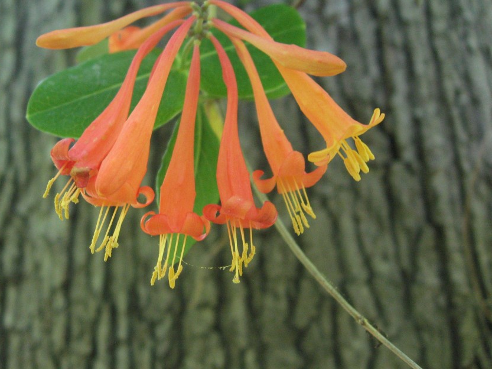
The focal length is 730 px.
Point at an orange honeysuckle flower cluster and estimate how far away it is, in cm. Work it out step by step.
Pixel: (131, 133)
Edges: (51, 155), (380, 113)
Span in pixels = √((380 - 51)² + (155 - 113)²) = 332 px
Real span ≈ 6.8 cm
Depth = focal length × real span / span in pixels = 730 × 6.8 / 332 = 15.0 cm
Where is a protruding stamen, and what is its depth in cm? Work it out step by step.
Pixel: (179, 266)
Edges: (170, 288), (183, 235)
Span in pixels = √((183 - 170)² + (288 - 235)²) = 55 px
Real span ≈ 1.1 cm
Depth = focal length × real span / span in pixels = 730 × 1.1 / 55 = 14.6 cm
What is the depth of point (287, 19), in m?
0.180
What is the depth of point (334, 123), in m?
0.148
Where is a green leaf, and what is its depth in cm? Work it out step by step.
Pixel: (95, 93)
Edges: (28, 107), (186, 76)
Span in pixels = √((186 - 28)² + (107 - 76)²) = 161 px
Real span ≈ 3.8 cm
Depth = focal length × real span / span in pixels = 730 × 3.8 / 161 = 17.2 cm
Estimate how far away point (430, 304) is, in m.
0.231
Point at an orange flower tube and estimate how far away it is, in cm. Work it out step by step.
Pixel: (235, 181)
Edges: (211, 35), (238, 281)
Span in pixels = √((238 - 211)² + (281 - 35)²) = 247 px
Real span ≈ 5.0 cm
Depth = focal length × real span / span in pixels = 730 × 5.0 / 247 = 14.8 cm
